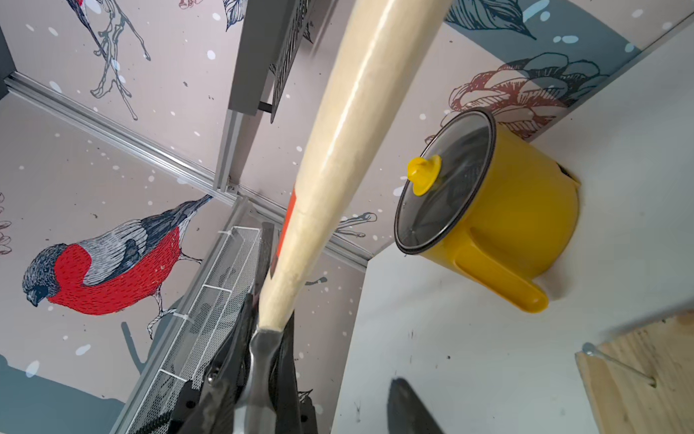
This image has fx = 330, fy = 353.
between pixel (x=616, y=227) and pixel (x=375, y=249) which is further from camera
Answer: pixel (x=375, y=249)
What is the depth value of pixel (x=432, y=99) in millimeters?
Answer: approximately 533 mm
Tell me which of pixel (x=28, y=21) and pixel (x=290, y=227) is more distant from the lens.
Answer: pixel (x=28, y=21)
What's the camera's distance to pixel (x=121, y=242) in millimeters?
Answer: approximately 683 mm
